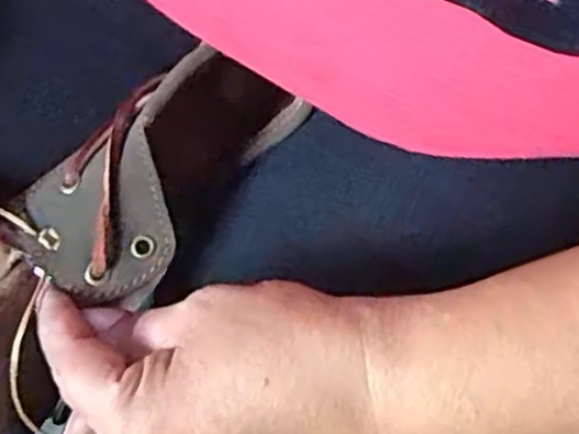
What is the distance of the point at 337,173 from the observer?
0.296 metres

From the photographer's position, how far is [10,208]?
291mm

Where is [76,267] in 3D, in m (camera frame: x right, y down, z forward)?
(-0.078, 0.018, 0.281)

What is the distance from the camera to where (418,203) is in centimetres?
28.0

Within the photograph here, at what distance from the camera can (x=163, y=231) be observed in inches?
11.10

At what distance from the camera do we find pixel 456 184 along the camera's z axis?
0.280 m

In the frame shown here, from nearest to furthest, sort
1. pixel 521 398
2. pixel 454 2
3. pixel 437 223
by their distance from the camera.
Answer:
pixel 454 2
pixel 521 398
pixel 437 223

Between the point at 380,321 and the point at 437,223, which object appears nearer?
the point at 380,321

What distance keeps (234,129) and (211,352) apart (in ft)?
0.404

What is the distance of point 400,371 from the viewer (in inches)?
8.66

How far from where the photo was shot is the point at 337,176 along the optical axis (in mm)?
295

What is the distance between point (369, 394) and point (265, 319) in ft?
0.127

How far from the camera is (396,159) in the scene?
0.292m

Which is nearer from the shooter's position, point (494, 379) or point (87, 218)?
point (494, 379)

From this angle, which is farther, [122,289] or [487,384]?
[122,289]

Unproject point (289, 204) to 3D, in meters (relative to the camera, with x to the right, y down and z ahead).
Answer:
(0.000, -0.005, 0.294)

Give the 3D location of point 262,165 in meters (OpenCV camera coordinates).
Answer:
(-0.011, -0.021, 0.310)

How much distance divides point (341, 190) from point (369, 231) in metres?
0.022

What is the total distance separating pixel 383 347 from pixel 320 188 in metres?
0.087

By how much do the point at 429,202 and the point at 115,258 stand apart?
0.116 metres

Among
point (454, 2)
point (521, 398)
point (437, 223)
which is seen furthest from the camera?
point (437, 223)

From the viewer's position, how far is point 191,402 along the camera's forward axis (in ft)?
0.738
